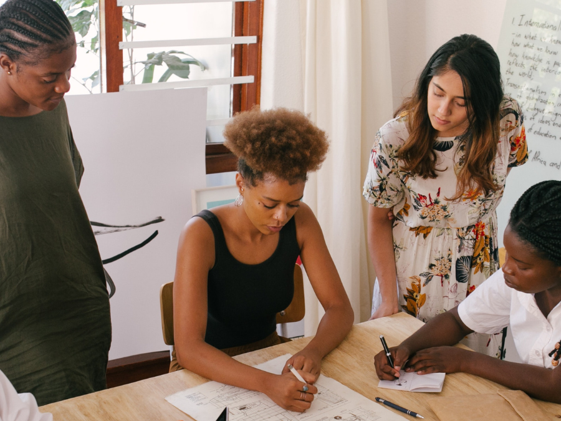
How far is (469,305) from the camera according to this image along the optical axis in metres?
1.72

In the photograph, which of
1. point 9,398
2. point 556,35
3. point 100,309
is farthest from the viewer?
point 556,35

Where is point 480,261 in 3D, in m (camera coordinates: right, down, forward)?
(0.65, 0.17, 2.03)

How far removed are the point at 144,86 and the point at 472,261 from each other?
1594 mm

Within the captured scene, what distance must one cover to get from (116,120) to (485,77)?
1423mm

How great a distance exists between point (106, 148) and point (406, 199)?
1.21 m

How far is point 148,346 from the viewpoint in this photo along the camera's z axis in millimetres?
2710

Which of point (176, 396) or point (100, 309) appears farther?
point (100, 309)

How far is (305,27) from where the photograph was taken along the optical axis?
111 inches

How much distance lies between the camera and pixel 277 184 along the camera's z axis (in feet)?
5.29

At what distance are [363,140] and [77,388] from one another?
1.94 meters

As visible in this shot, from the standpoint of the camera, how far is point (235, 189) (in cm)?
283

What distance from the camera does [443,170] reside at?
6.39ft

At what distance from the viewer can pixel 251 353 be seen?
1.61 meters

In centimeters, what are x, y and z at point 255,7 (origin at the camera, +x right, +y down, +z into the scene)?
(-12, -97, 294)

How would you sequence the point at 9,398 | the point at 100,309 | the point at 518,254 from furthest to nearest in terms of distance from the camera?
the point at 100,309
the point at 518,254
the point at 9,398

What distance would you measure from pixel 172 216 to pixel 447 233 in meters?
1.21

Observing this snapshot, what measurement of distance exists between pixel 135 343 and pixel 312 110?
133cm

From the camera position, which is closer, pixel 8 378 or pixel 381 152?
pixel 8 378

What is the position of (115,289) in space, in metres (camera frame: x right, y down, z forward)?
(-0.69, 0.33, 2.56)

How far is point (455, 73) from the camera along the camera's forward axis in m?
1.81

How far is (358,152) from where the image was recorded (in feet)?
9.69

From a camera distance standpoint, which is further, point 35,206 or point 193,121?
point 193,121
